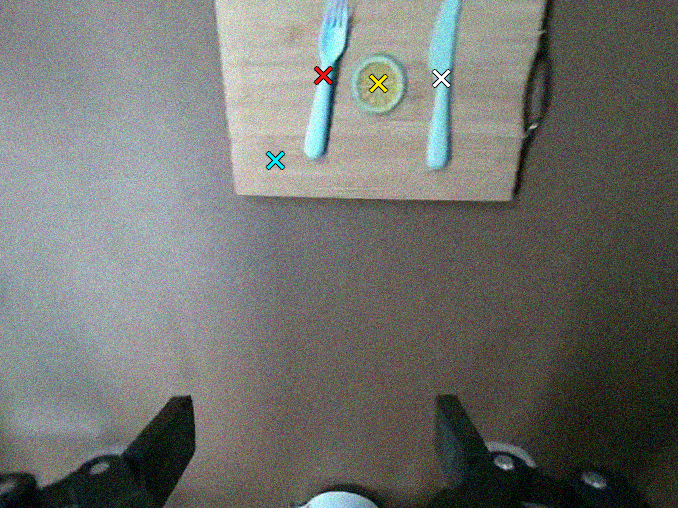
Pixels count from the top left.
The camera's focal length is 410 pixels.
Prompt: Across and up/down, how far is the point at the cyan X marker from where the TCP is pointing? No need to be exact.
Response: 3 in left, 5 in up.

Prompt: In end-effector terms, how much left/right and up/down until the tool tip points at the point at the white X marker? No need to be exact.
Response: 5 in right, 8 in up.

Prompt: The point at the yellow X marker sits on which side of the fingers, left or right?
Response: Right.

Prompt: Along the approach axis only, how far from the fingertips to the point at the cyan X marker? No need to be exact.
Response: 14 in.

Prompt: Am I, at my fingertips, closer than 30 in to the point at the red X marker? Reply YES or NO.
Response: YES.

